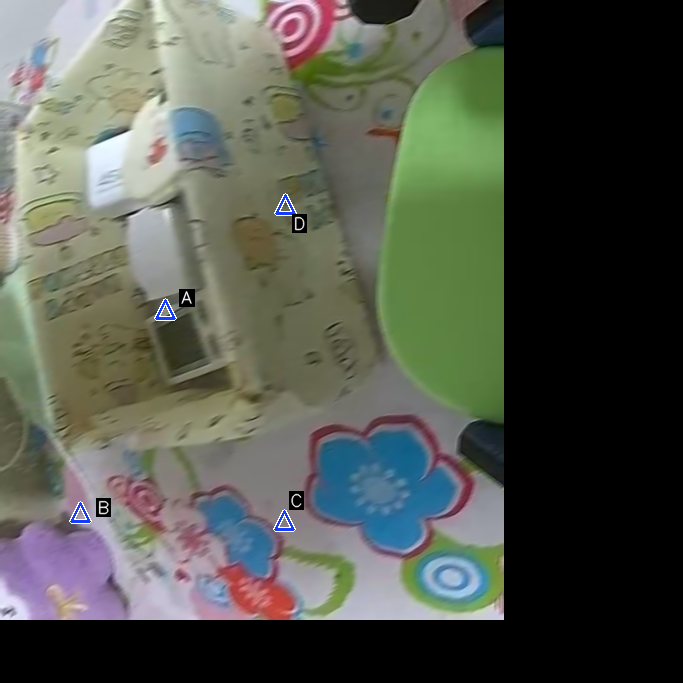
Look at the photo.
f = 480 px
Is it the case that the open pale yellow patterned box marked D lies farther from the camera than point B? No
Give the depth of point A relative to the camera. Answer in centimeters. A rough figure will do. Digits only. 28
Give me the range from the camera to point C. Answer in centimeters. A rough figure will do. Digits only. 28
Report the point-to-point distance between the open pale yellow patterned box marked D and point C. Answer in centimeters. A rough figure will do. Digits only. 20
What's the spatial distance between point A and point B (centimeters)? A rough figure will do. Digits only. 32
